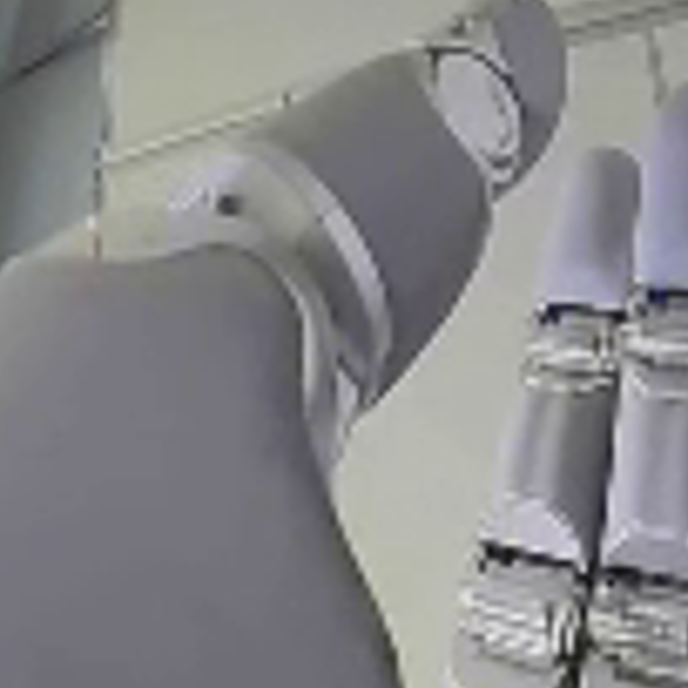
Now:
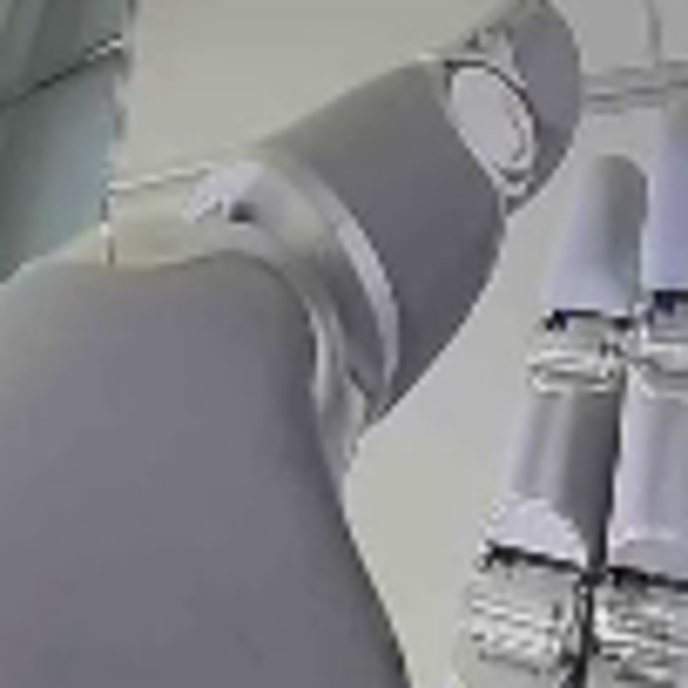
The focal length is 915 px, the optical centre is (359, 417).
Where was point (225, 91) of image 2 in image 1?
[212, 55]
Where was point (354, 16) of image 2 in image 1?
out of view
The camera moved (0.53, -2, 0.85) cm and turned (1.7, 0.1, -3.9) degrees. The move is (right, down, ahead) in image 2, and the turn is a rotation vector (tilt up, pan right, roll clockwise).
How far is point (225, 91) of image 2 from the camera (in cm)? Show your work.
In image 1: (212, 55)
Lens distortion: too large to triangulate
Depth ≈ 130.6 cm
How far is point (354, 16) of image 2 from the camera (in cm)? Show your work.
In image 1: out of view, so can't triangulate
Depth ≈ 125.3 cm
